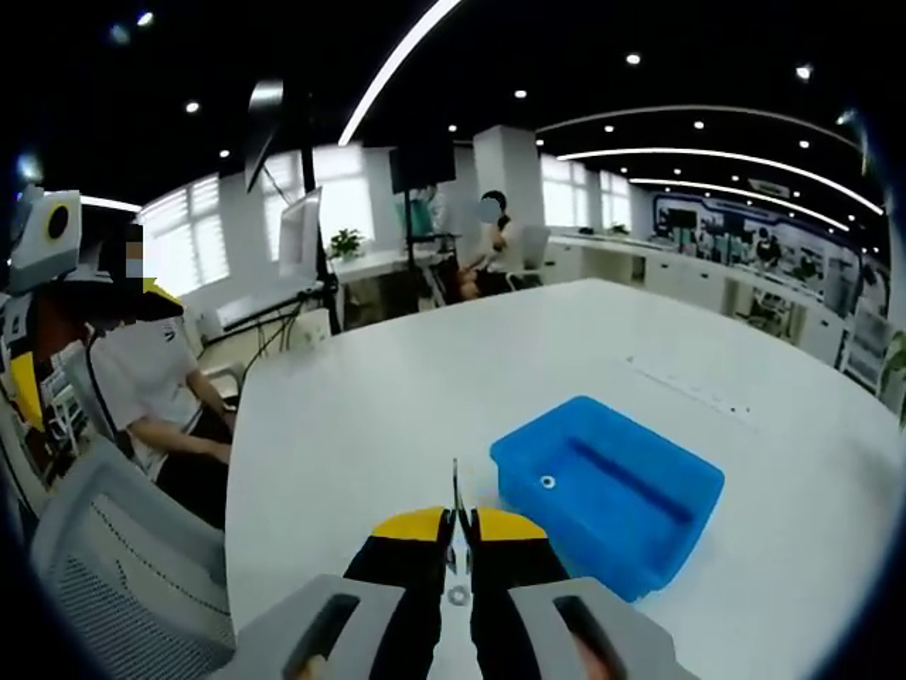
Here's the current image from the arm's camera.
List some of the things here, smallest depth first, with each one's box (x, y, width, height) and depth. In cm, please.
small metal nut: [447, 585, 23, 21], 15.8 cm
blue plastic bin: [491, 397, 234, 205], 20.2 cm
computer monitor: [279, 187, 42, 95], 64.7 cm
computer monitor: [389, 135, 67, 59], 147.9 cm
white cabinet: [644, 256, 41, 43], 203.4 cm
gray mesh chair: [507, 225, 44, 65], 205.9 cm
green potted plant: [330, 230, 34, 29], 268.3 cm
white cabinet: [544, 244, 39, 41], 298.9 cm
computer monitor: [667, 208, 31, 22], 361.7 cm

